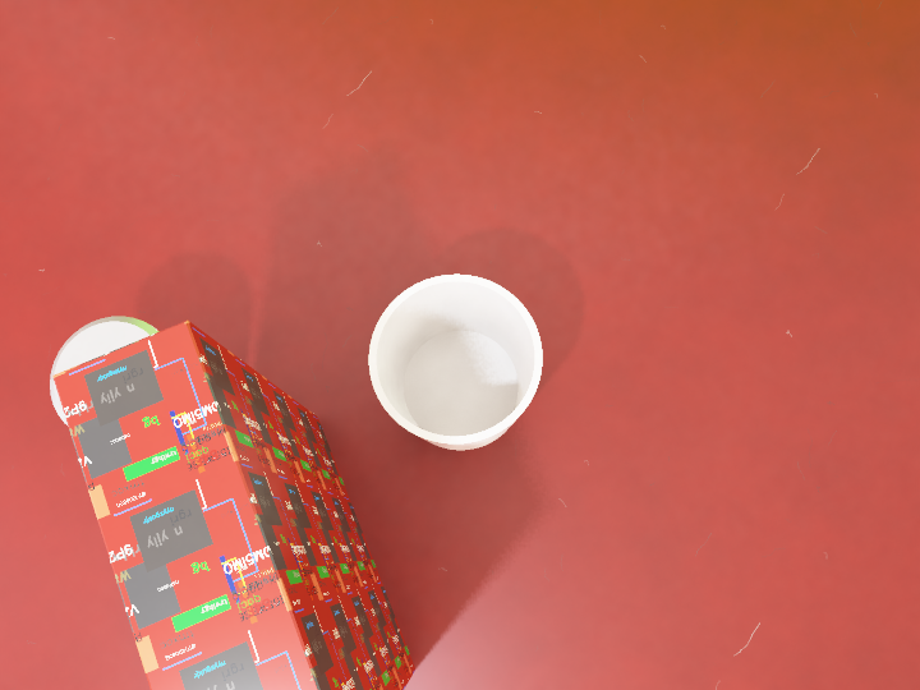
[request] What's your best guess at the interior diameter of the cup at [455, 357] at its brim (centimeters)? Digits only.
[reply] 8.7
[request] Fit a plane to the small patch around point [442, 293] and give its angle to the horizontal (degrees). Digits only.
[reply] 86
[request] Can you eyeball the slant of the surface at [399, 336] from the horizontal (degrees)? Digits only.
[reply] 86
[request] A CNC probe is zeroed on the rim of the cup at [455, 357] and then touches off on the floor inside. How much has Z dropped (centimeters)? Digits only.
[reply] 8.7
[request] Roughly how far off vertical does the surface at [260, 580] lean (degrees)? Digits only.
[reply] 90
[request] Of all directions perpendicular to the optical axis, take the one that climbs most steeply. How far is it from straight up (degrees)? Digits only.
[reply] 76
